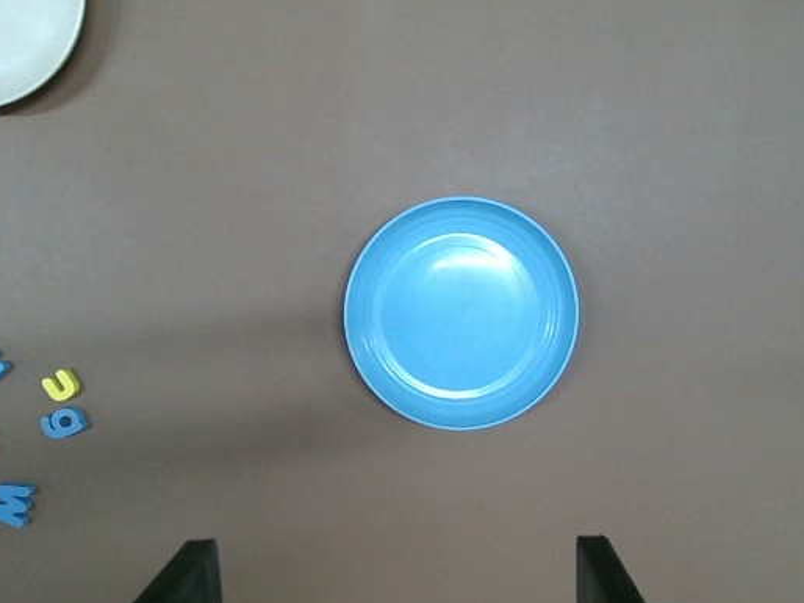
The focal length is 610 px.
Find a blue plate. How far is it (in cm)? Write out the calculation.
Position in the image: (462, 298)
Opposite edges: (344, 313), (577, 313)
Apparent size = 577 - 344 = 233 px
Real size: about 19.7 cm
Distance from the camera = focal length * real size / apparent size = 610 * 19.7 / 233 = 51.6 cm
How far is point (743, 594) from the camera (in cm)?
57.7
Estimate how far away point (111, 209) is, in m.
0.509
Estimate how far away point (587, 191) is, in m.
0.524
